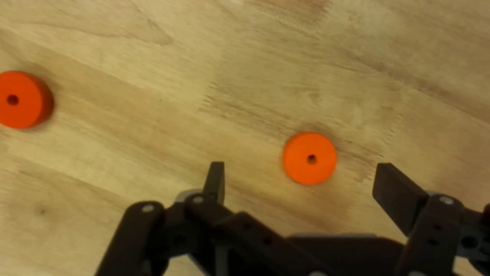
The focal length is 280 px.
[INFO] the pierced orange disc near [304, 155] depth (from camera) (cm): 19.2
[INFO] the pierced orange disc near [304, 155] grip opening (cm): 3.8
